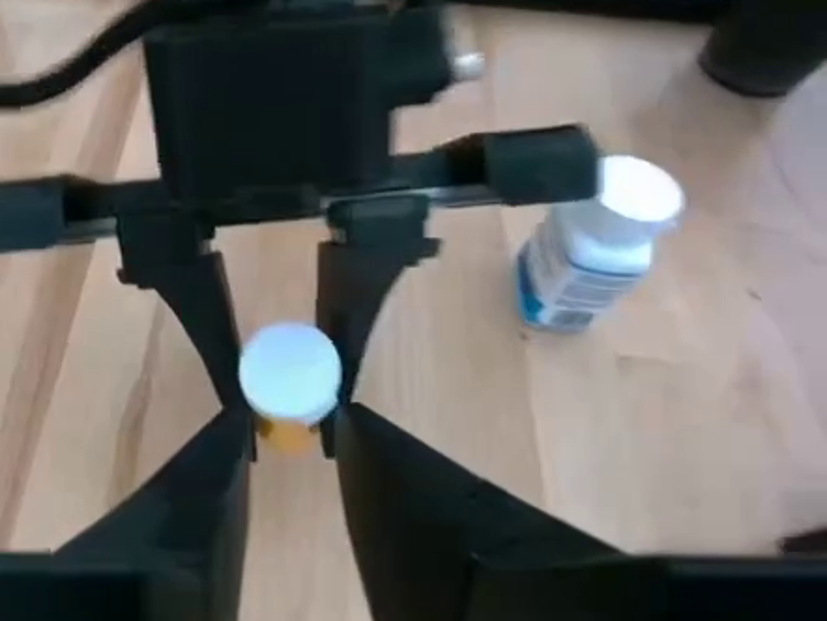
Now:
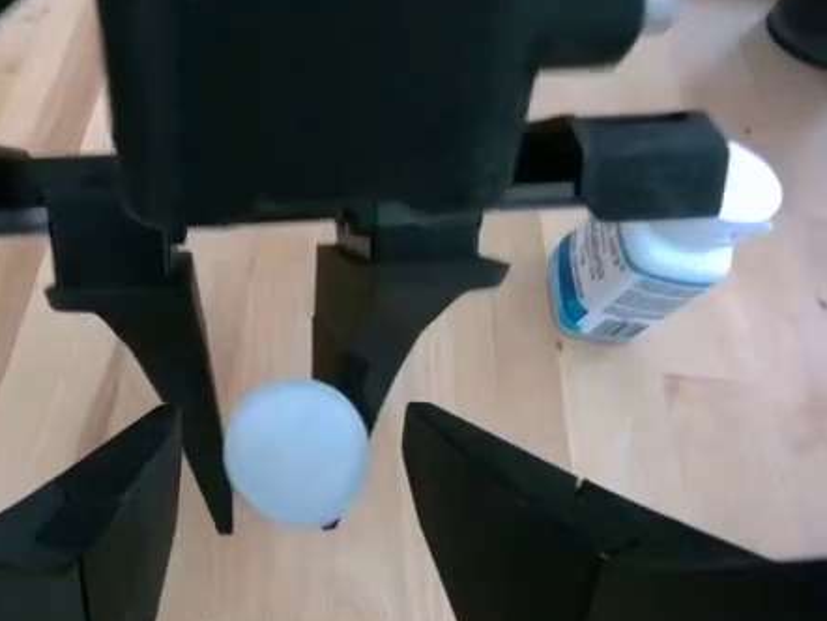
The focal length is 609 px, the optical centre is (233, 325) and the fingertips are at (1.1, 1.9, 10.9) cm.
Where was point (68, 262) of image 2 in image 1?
[131, 252]
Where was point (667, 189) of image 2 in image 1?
[554, 182]
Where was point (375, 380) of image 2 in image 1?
[355, 329]
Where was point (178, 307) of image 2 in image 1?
[207, 284]
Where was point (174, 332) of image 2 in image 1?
[207, 299]
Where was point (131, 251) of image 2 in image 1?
[175, 240]
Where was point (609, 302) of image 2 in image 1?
[558, 294]
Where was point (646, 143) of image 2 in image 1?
[535, 148]
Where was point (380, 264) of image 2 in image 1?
[354, 245]
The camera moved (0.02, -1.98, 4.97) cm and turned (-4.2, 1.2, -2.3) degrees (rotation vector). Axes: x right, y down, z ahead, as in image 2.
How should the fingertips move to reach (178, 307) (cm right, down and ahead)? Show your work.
Same point in image 1: (207, 284)
Lens distortion: small
Without the rotation = (207, 284) rotated by (4.2, -1.2, 2.3) degrees = (197, 238)
Parallax in y = 238 − 307 = -69 px
Pixels from centre = 238 − 325 = -87 px
Depth = (focal length × move down − pixels from centre × move ahead) / parallax = (609 × (-1.98) − (-87) × 4.97) / (-69) = (-1205.82 − (-432.39)) / (-69) = -773.43 / (-69) = 11.2 cm
Right of the camera = (x − centre x) × depth / focal length = (178 − 233) × 11.2 / 609 = -1.0 cm
Down from the camera = (y − centre y) × depth / focal length = (307 − 325) × 11.2 / 609 = -0.3 cm
Offset = (right, down, depth) − fingertips = (-1.0, -0.3, 11.2) − (1.1, 1.9, 10.9) = (-2.1, -2.2, 0.3) cm
If I closed now, would that point be between the fingertips? no
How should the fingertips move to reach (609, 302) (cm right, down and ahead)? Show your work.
Same point in image 1: (558, 294)
Lens distortion: small
Without the rotation = (558, 294) rotated by (4.2, -1.2, 2.3) degrees = (545, 262)
Parallax in x = 545 − 609 = -64 px
Pixels from centre = 545 − 233 = 312 px
Depth = (focal length × move right − pixels from centre × move ahead) / parallax = (609 × 0.02 − 312 × 4.97) / (-64) = (12.18 − 1550.64) / (-64) = -1538.46 / (-64) = 24.0 cm
Right of the camera = (x − centre x) × depth / focal length = (609 − 233) × 24.0 / 609 = 14.8 cm
Down from the camera = (y − centre y) × depth / focal length = (302 − 325) × 24.0 / 609 = -0.9 cm
Offset = (right, down, depth) − fingertips = (14.8, -0.9, 24.0) − (1.1, 1.9, 10.9) = (13.7, -2.8, 13.1) cm
If I closed now, would that point be between the fingertips? no
